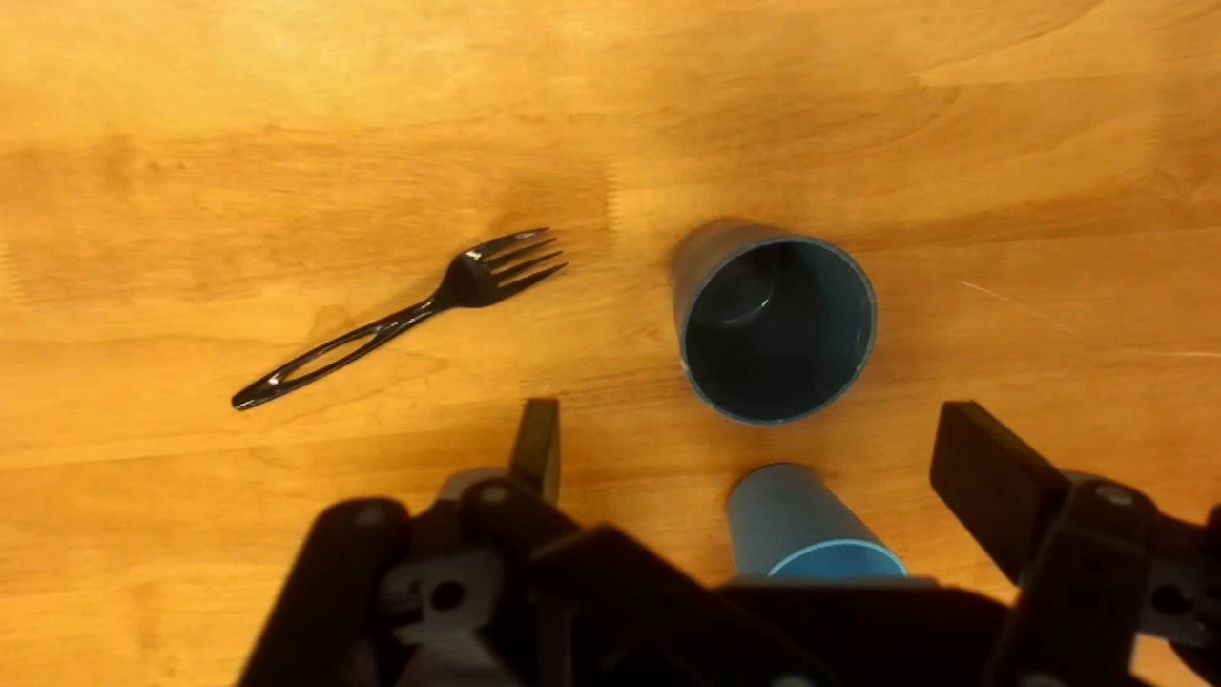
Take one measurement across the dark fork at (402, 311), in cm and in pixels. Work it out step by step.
True size ≈ 14.1 cm
Opposite edges: (275, 369), (540, 249)
Size in pixels = √((540 - 275)² + (369 - 249)²) = 291 px
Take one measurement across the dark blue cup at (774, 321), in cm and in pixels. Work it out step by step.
True size ≈ 7.9 cm
Opposite edges: (774, 227), (774, 424)
Size in pixels = 424 - 227 = 197 px
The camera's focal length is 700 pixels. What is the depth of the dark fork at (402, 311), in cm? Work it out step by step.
Depth = focal length · true size / size in pixels = 700 · 14.1 / 291 = 33.9 cm
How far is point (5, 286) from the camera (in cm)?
31.4
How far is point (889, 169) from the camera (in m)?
0.33
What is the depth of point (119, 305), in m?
0.32
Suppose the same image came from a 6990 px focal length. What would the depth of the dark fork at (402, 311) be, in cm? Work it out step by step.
Depth = focal length · true size / size in pixels = 6990 · 14.1 / 291 = 338.7 cm
